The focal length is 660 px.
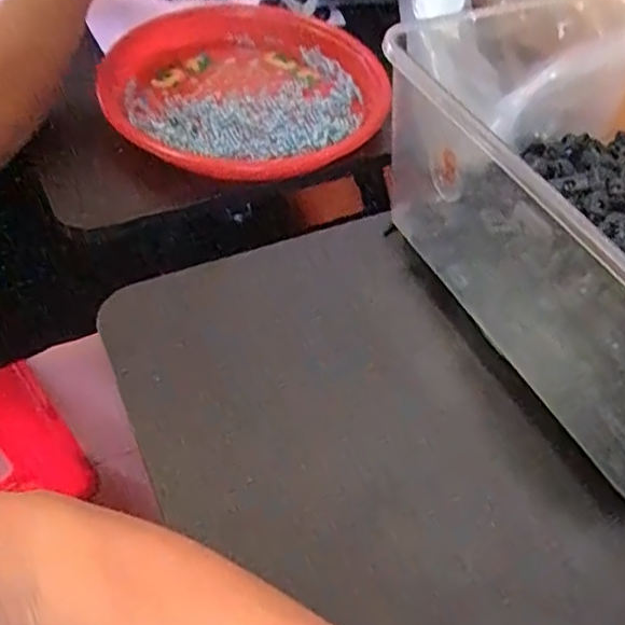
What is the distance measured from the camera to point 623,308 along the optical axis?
0.355 m

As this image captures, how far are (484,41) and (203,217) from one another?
32.0cm

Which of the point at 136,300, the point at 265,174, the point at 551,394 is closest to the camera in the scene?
the point at 551,394

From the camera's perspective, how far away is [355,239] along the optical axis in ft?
1.583

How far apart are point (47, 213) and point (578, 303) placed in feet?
1.206

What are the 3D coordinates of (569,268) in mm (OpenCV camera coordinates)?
(148, -25, 378)

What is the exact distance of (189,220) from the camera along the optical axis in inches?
20.59

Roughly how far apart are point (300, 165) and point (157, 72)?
195 mm

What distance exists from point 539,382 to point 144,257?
0.336m

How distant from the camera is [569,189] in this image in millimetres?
449

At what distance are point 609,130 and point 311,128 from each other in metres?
0.264

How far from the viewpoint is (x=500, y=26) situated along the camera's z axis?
0.656m

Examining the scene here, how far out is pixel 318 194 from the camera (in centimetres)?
54.9

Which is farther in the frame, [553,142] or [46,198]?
[553,142]

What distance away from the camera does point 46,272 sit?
0.569 meters

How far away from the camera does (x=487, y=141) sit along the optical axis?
13.88 inches

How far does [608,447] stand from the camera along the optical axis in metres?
0.356

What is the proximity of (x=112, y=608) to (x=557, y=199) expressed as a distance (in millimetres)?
267

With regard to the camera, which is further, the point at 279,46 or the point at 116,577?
the point at 279,46

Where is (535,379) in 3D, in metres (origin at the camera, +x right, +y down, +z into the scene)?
(0.131, 0.040, 0.386)

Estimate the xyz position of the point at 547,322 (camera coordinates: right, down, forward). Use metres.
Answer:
(0.138, 0.006, 0.384)

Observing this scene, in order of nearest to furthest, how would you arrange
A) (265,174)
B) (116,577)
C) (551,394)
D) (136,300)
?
1. (116,577)
2. (551,394)
3. (136,300)
4. (265,174)
